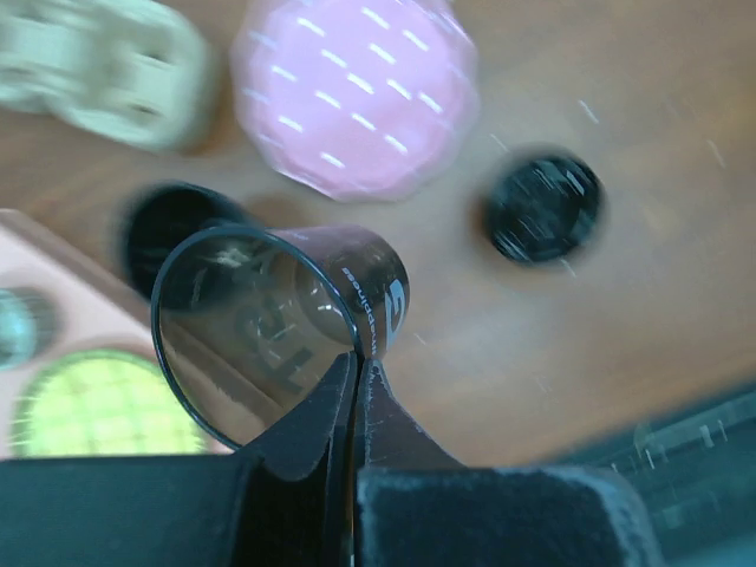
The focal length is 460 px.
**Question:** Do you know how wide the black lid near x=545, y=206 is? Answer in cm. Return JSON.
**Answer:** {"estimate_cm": 8.8}

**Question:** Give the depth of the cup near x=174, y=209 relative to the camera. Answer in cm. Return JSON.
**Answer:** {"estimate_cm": 32.1}

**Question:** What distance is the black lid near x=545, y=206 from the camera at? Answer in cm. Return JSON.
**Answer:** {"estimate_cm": 36.2}

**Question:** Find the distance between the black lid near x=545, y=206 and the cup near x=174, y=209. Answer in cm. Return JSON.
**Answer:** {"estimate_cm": 27.7}

